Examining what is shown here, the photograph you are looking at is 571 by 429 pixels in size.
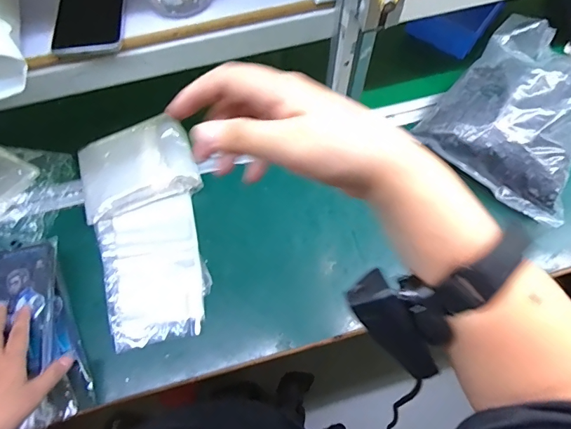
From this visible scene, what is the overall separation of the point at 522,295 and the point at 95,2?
57.0 centimetres

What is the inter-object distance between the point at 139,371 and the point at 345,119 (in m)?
0.448

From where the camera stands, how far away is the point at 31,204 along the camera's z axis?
0.614 metres

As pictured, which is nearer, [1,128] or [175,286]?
[175,286]

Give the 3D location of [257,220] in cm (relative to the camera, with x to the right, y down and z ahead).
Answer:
(-4.3, 1.0, 60.7)

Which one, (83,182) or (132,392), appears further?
(83,182)

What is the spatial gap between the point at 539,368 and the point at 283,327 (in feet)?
1.220

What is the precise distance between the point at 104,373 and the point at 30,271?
0.539ft

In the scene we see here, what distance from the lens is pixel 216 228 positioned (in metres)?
0.603

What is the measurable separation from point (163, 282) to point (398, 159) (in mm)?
434

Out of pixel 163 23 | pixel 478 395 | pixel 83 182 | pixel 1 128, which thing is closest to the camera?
pixel 478 395

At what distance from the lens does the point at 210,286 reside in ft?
1.852

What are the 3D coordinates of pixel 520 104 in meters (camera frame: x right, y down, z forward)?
(0.335, -0.157, 0.575)

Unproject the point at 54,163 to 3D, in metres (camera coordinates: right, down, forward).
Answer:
(-0.352, -0.078, 0.610)

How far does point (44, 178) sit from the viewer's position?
615 millimetres

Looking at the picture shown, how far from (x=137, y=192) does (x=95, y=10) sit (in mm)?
243

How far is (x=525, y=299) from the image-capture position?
0.221 meters

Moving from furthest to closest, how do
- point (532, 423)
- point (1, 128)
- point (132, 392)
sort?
point (1, 128) → point (132, 392) → point (532, 423)

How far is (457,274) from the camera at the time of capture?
9.05 inches

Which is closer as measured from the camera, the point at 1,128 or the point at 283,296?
the point at 283,296

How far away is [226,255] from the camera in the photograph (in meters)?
0.584

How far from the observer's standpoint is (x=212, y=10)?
0.472 m

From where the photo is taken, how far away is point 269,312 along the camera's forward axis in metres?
0.563
